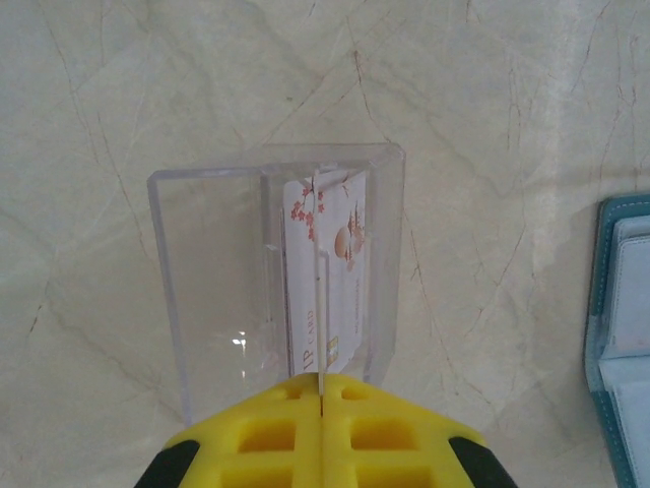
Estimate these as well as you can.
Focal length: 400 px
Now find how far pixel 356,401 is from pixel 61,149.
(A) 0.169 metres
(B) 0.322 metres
(A)
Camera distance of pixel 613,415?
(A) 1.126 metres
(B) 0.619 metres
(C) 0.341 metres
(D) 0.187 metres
(D)
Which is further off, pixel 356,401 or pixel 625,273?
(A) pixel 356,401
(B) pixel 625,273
(B)
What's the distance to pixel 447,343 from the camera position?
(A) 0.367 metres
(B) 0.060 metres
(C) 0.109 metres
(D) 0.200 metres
(D)
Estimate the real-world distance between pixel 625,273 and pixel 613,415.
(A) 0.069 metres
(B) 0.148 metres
(A)
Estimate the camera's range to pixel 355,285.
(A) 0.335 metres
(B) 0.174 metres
(B)
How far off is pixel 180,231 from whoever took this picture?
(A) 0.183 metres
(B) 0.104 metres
(A)
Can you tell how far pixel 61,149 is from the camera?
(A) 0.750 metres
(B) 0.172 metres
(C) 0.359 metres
(B)
